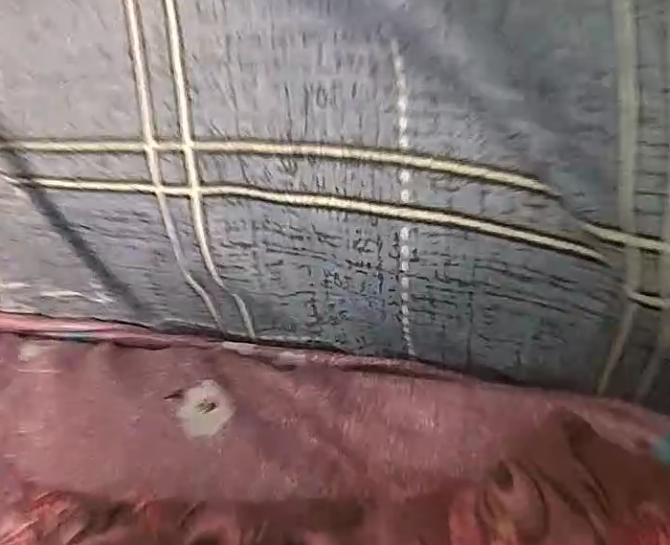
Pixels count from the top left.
**Question:** How far does the spot at pixel <627, 420> sit from the spot at pixel <374, 132> (inches)? Answer in JSON.
**Answer:** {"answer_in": 4.3}

**Question:** Estimate how far from the lens the spot at pixel <527, 324> is. In inches, please. Answer in JSON.
**Answer:** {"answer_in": 6.4}

**Question:** Could you check which is nearer to the camera, the spot at pixel <660, 517> or the spot at pixel <102, 456>? Answer in JSON.
**Answer:** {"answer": "spot at pixel <660, 517>"}

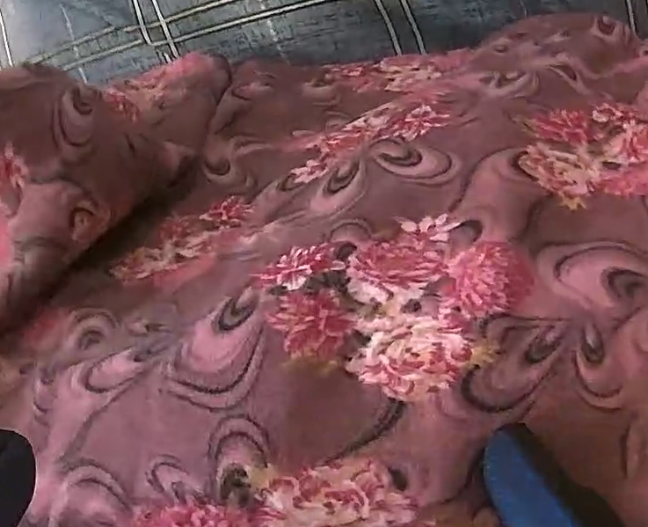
**Question:** How far does the spot at pixel <326, 207> sit from the spot at pixel <494, 426> (inches)? Answer in JSON.
**Answer:** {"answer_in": 3.6}

**Question:** Estimate how far from the lens the spot at pixel <23, 208> is. In inches, please. Answer in JSON.
**Answer:** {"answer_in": 6.7}

**Question:** Could you check which is nearer to the camera, the spot at pixel <494, 426> or the spot at pixel <637, 219>? Answer in JSON.
**Answer:** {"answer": "spot at pixel <494, 426>"}

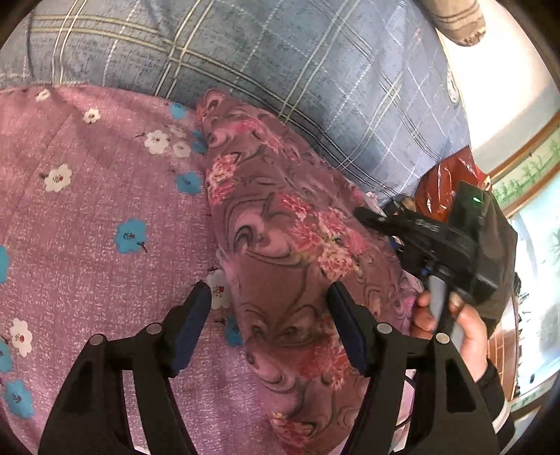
**Question:** How far does the spot at pixel <200, 347> sit from the spot at pixel <222, 271> (inches)? Answer in JSON.
**Answer:** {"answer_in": 2.1}

**Question:** Estimate how far from the lens the spot at pixel <112, 119> is. In inches, please. Answer in JSON.
**Answer:** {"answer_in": 5.1}

**Question:** Could you check which is nearer to the camera, the spot at pixel <202, 392> or the spot at pixel <434, 325>? Answer in JSON.
**Answer:** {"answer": "spot at pixel <202, 392>"}

